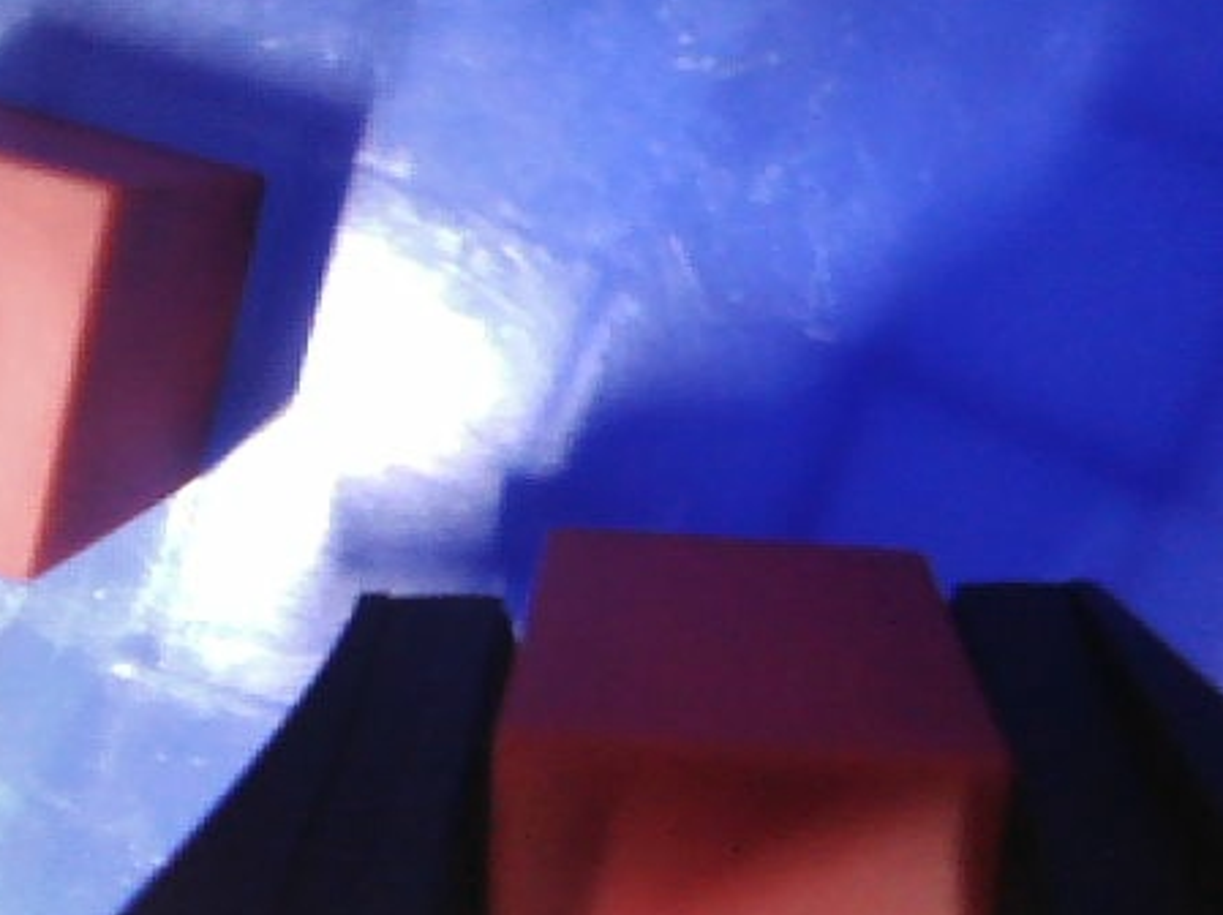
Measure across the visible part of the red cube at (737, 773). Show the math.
Actual span ≈ 3.3 cm
Edge pixels: (494, 773), (1009, 773)
Span in pixels = 1009 - 494 = 515 px
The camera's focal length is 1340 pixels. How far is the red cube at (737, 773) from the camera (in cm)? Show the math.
Depth = focal length · actual span / span in pixels = 1340 · 3.3 / 515 = 8.6 cm
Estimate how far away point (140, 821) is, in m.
0.150
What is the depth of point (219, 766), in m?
0.149
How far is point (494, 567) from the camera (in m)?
0.147
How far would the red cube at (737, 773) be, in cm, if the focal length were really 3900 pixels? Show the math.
Depth = focal length · actual span / span in pixels = 3900 · 3.3 / 515 = 25.0 cm
